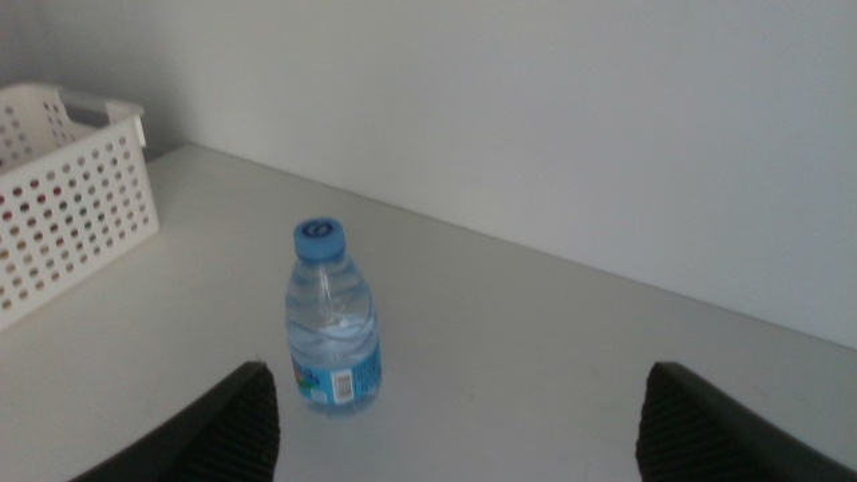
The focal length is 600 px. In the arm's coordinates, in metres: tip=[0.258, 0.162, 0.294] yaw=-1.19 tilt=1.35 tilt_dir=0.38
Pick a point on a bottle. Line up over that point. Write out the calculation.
Bottle: pixel (331, 322)
Where the gripper would land: below the picture
Gap right in the picture ≈ -0.066 m
Gap up in the picture ≈ 0.219 m
Picture right, in the arm's axes = (cos(yaw), sin(yaw)) = (cos(-1.19), sin(-1.19)) = (0.372, -0.928)
Picture up, in the arm's axes = (-sin(yaw), cos(yaw)) = (0.928, 0.372)
Move = gap right · picture right + gap up · picture up = -0.066 · (0.372, -0.928) + 0.219 · (0.928, 0.372) = (0.179, 0.143) m
Goal = tip + move = (0.258, 0.162) + (0.179, 0.143) = (0.437, 0.305) m
Distance to move = √(0.179² + 0.143²) = 0.229 m
Lined up before the move (within 0.02 m)? 0.229 ≥ 0.02, so no
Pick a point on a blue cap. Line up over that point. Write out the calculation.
Blue cap: pixel (319, 234)
Where the gripper would land: below the picture
Gap right in the picture ≈ -0.073 m
Gap up in the picture ≈ 0.236 m
Picture right, in the arm's axes = (cos(yaw), sin(yaw)) = (cos(-1.19), sin(-1.19)) = (0.372, -0.928)
Picture up, in the arm's axes = (-sin(yaw), cos(yaw)) = (0.928, 0.372)
Move = gap right · picture right + gap up · picture up = -0.073 · (0.372, -0.928) + 0.236 · (0.928, 0.372) = (0.192, 0.156) m
Goal = tip + move = (0.258, 0.162) + (0.192, 0.156) = (0.450, 0.318) m
Distance to move = √(0.192² + 0.156²) = 0.247 m
Lined up before the move (within 0.02 m)? 0.247 ≥ 0.02, so no
